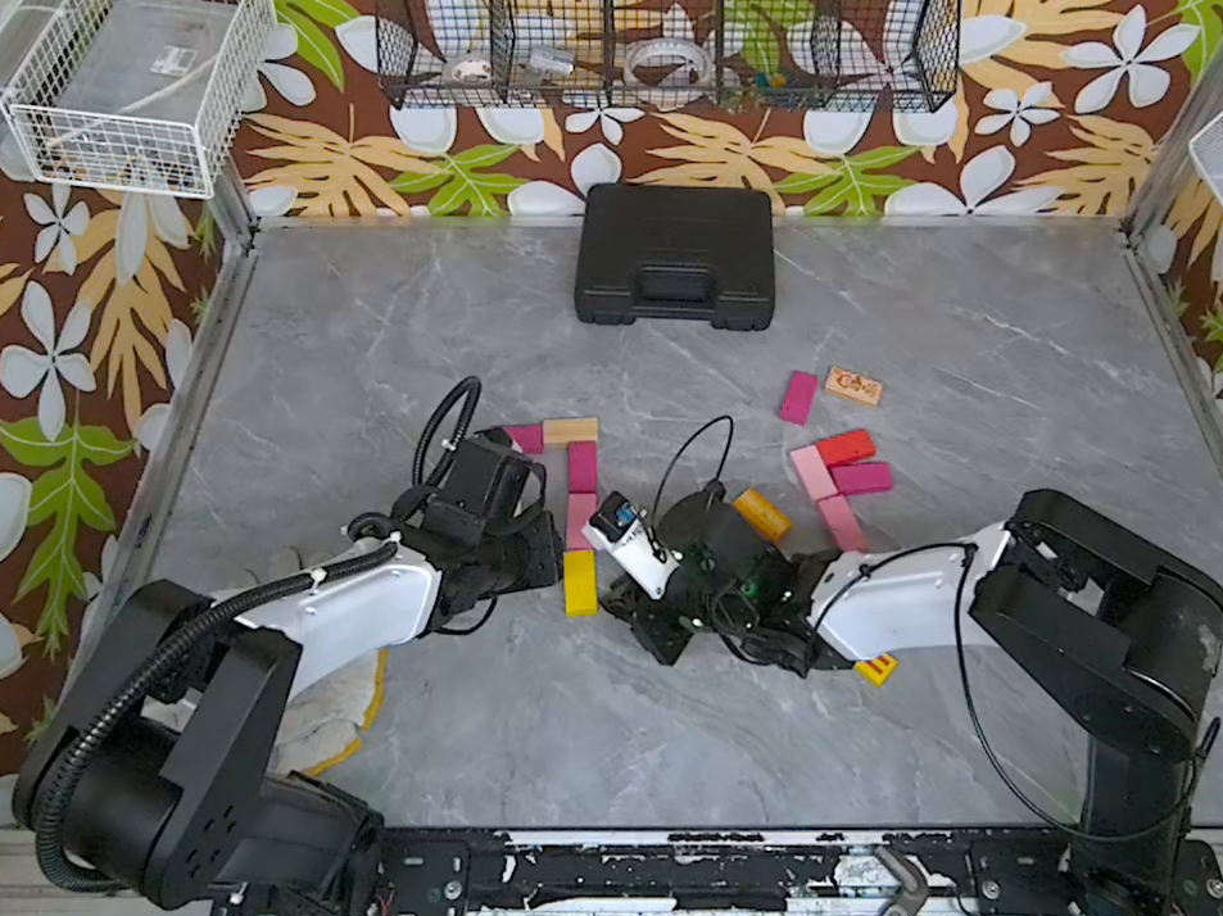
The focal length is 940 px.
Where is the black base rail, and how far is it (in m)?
(425, 887), 0.754 m
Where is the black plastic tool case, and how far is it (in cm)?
(729, 231), 116.9 cm
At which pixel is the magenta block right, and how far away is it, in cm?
(848, 477), 100.2 cm
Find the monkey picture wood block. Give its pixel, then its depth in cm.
(843, 382), 105.9 cm
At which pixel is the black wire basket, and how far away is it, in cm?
(531, 1), 98.9 cm
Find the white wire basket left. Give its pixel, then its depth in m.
(118, 64), 0.864 m
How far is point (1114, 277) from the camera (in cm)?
118.7
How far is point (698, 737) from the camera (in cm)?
83.7
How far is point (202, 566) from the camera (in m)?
0.932
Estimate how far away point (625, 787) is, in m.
0.810
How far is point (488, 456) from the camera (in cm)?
73.0
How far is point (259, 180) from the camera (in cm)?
121.7
